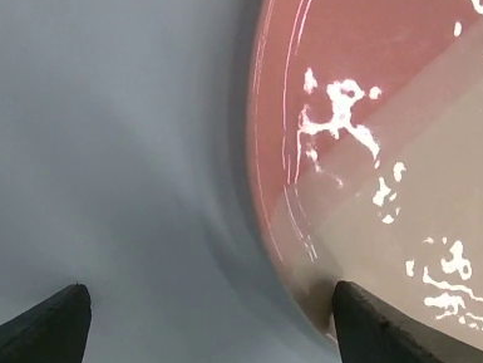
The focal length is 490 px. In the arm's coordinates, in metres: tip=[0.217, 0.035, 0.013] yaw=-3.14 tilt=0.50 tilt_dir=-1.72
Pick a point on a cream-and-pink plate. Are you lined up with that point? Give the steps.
Cream-and-pink plate: at (462, 185)
Spot straight below the gripper: (207, 289)
Offset right in the picture ≈ 0.075 m
Offset up in the picture ≈ 0.033 m
Picture right, in the arm's axes = (cos(yaw), sin(yaw)) = (cos(-3.14), sin(-3.14)) = (-1.000, -0.002)
Picture up, in the arm's axes = (-sin(yaw), cos(yaw)) = (0.002, -1.000)
Move = offset right × picture right + offset up × picture up = 0.075 × (-1.000, -0.002) + 0.033 × (0.002, -1.000) = (-0.075, -0.033) m
Goal = tip + move = (0.217, 0.035) + (-0.075, -0.033) = (0.142, 0.002) m
Length of the move = √((-0.075)² + (-0.033)²) = 0.082 m
Lined up (within 0.02 m)? 0.082 ≥ 0.02, so no
